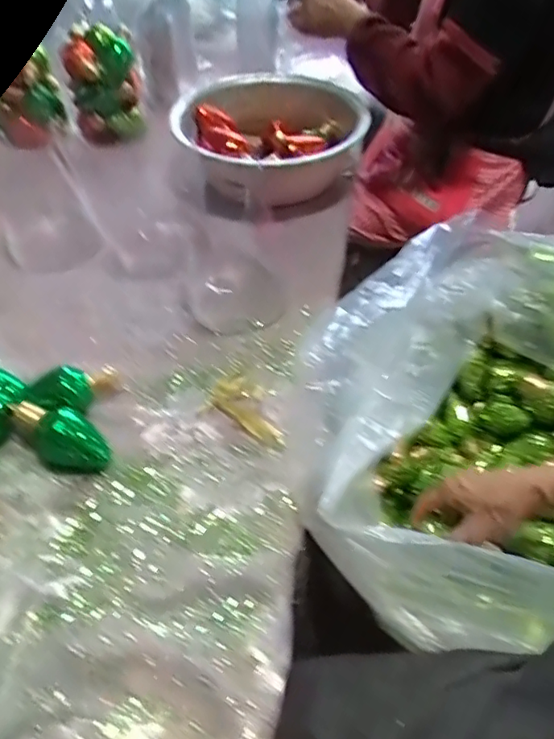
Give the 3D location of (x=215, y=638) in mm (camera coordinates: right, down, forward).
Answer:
(-48, 209, 436)

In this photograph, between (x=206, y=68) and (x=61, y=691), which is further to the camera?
(x=206, y=68)

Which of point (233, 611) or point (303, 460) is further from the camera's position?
point (303, 460)

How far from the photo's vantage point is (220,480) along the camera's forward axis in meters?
0.53

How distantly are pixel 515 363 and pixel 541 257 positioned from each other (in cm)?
14.2

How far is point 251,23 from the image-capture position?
1.03 m

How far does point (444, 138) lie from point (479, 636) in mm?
786

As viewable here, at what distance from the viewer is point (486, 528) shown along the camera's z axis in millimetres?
493

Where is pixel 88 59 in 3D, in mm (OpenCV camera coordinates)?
(-298, -489, 886)

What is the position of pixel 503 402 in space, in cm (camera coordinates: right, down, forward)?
(29.2, 4.2, 72.4)

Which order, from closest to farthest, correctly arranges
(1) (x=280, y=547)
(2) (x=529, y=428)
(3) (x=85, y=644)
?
(3) (x=85, y=644) < (1) (x=280, y=547) < (2) (x=529, y=428)

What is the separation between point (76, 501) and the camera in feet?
1.70

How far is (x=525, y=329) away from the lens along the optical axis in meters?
0.72

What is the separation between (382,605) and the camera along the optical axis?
486mm

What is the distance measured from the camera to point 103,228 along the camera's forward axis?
761 mm

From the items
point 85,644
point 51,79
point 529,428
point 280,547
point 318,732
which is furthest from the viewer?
point 51,79

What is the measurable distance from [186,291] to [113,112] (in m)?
0.45

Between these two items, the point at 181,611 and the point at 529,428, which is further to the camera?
the point at 529,428

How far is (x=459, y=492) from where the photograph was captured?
19.97 inches

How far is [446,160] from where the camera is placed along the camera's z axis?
3.288 feet

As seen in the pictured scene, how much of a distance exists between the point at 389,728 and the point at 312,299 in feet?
1.68

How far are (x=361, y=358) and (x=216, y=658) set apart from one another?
0.30 m

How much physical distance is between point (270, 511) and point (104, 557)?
14.8 cm
